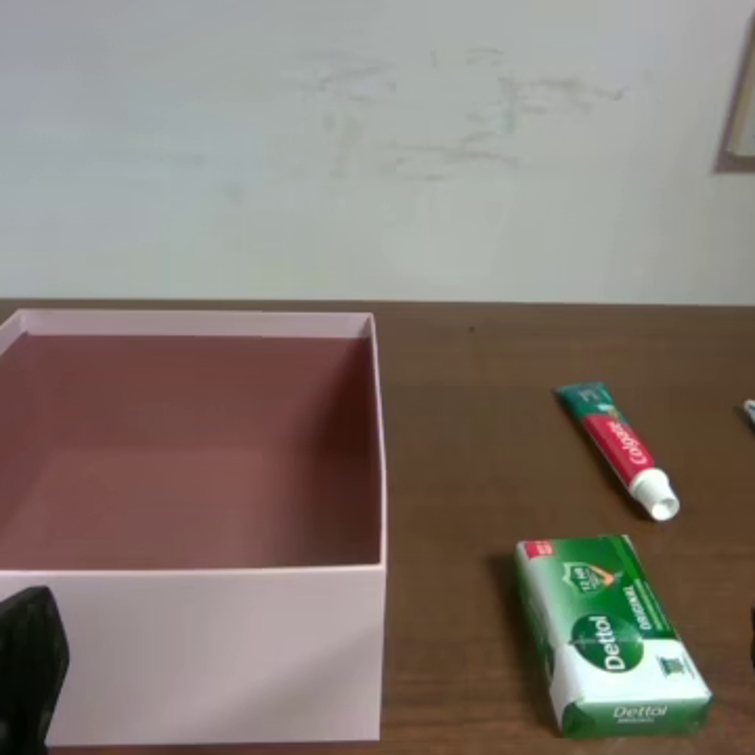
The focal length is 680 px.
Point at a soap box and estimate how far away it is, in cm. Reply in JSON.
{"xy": [628, 682], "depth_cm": 25.2}
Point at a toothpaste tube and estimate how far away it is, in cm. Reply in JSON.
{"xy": [586, 397], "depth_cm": 46.4}
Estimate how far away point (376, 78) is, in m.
0.539
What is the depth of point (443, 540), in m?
0.356
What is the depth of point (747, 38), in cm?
54.6
